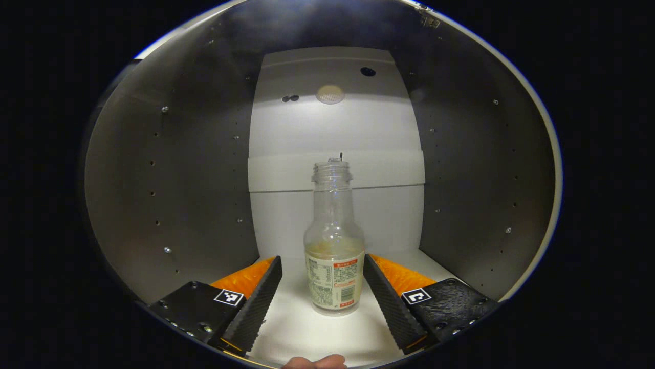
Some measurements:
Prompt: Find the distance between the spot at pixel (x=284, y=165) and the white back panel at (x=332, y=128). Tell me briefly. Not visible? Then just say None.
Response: Around 4.5 inches, point to point.

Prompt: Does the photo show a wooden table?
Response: No.

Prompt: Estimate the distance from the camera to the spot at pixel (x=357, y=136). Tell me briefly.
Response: Somewhere near 10.8 inches.

